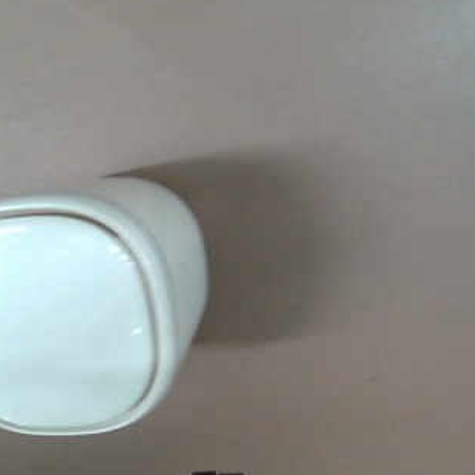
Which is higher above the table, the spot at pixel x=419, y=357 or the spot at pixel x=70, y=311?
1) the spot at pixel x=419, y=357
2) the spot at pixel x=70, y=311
2
